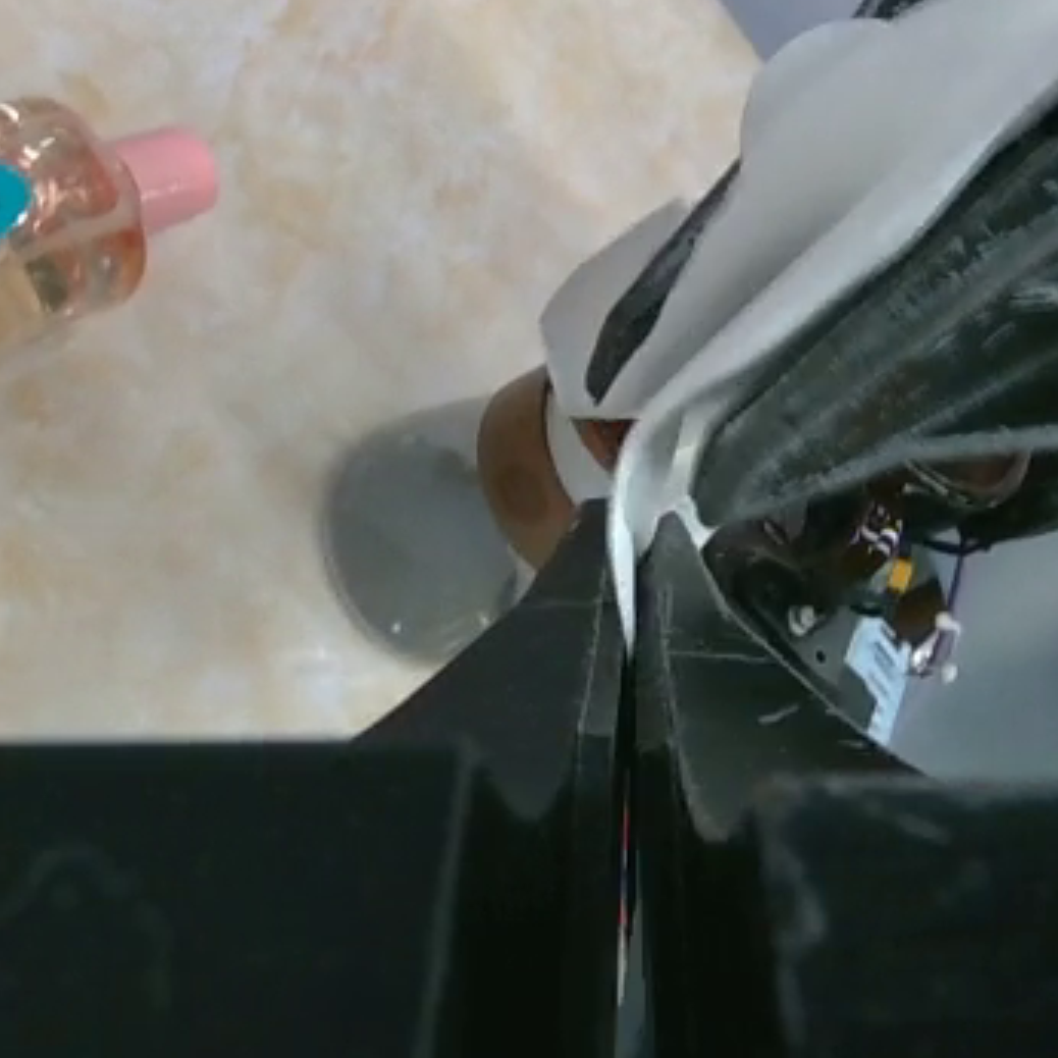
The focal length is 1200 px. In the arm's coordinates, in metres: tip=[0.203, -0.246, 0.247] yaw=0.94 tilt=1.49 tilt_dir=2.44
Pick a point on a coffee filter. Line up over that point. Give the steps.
Coffee filter: pixel (882, 142)
Spot straight below the gripper: (628, 541)
Gap right in the image ≈ -0.014 m (measured in the arm's xy plane; from this camera angle, the point appears right of the landing spot)
Gap up in the image ≈ 0.019 m
Image right, in the arm's axes = (cos(yaw), sin(yaw)) = (cos(0.94), sin(0.94)) = (0.590, 0.808)
Image up, in the arm's axes = (-sin(yaw), cos(yaw)) = (-0.808, 0.590)
Move = gap right × image right + gap up × image up = -0.014 × (0.590, 0.808) + 0.019 × (-0.808, 0.590) = (-0.024, 0.000) m
Goal = tip + move = (0.203, -0.246) + (-0.024, 0.000) = (0.179, -0.246) m
Length of the move = √((-0.024)² + 0.000²) = 0.024 m
Lined up before the move (within 0.02 m)? 0.024 ≥ 0.02, so no
